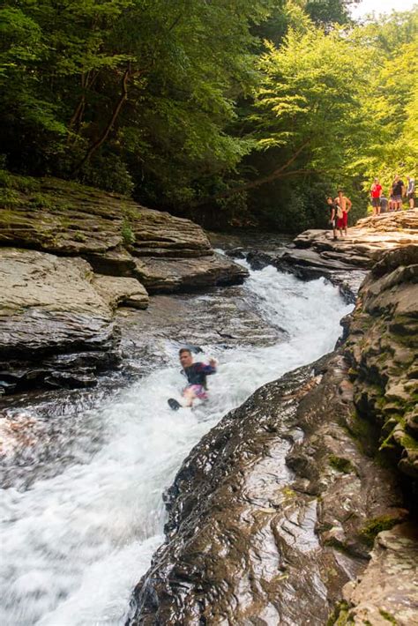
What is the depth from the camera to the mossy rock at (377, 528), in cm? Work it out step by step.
Edges: (365, 543), (397, 516)
True size parallel to the image plane ≈ 25.5 cm
Size in pixels = √((397 - 365)² + (543 - 516)²) = 42 px
Focal length ≈ 380 px
Depth = focal length × true size / size in pixels = 380 × 25.5 / 42 = 230.7 cm
